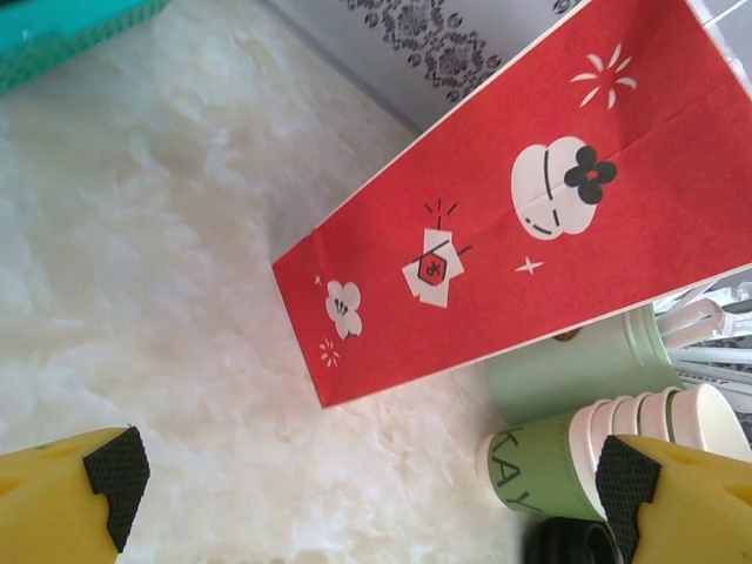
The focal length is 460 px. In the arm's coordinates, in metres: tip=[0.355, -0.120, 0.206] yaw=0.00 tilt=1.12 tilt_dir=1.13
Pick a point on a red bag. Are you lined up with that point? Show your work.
Red bag: pixel (581, 193)
Spot straight below the gripper: (109, 497)
Gap right in the picture ≈ 0.089 m
Gap up in the picture ≈ 0.104 m
Picture right, in the arm's axes = (cos(yaw), sin(yaw)) = (cos(0.00), sin(0.00)) = (1.000, 0.000)
Picture up, in the arm's axes = (-sin(yaw), cos(yaw)) = (0.000, 1.000)
Move = gap right × picture right + gap up × picture up = 0.089 × (1.000, 0.000) + 0.104 × (0.000, 1.000) = (0.089, 0.104) m
Goal = tip + move = (0.355, -0.120) + (0.089, 0.104) = (0.444, -0.016) m
Length of the move = √(0.089² + 0.104²) = 0.137 m
Lined up (within 0.02 m)? 0.137 ≥ 0.02, so no
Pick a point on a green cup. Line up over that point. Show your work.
Green cup: pixel (609, 358)
Spot straight below the gripper: (109, 497)
Gap right in the picture ≈ 0.303 m
Gap up in the picture ≈ 0.109 m
Picture right, in the arm's axes = (cos(yaw), sin(yaw)) = (cos(0.00), sin(0.00)) = (1.000, 0.000)
Picture up, in the arm's axes = (-sin(yaw), cos(yaw)) = (0.000, 1.000)
Move = gap right × picture right + gap up × picture up = 0.303 × (1.000, 0.000) + 0.109 × (0.000, 1.000) = (0.303, 0.109) m
Goal = tip + move = (0.355, -0.120) + (0.303, 0.109) = (0.658, -0.011) m
Length of the move = √(0.303² + 0.109²) = 0.322 m
Lined up already (within 0.02 m)? 0.322 ≥ 0.02, so no
